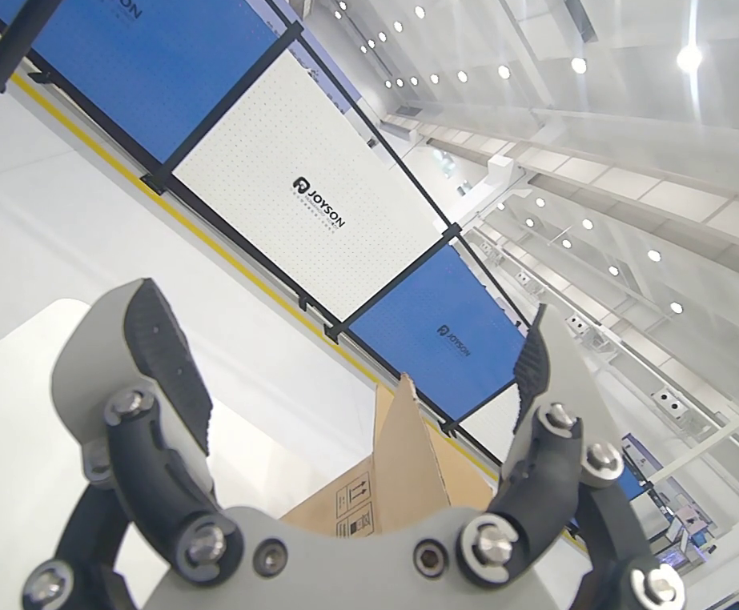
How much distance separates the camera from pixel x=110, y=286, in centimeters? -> About 134.1 centimeters
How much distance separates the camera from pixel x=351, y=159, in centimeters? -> About 218.5 centimeters
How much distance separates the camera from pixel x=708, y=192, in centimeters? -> About 765.1 centimeters
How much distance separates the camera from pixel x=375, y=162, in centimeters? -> About 222.1 centimeters
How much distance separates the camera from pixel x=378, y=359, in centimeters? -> About 297.9 centimeters
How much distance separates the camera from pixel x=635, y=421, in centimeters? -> About 809.1 centimeters
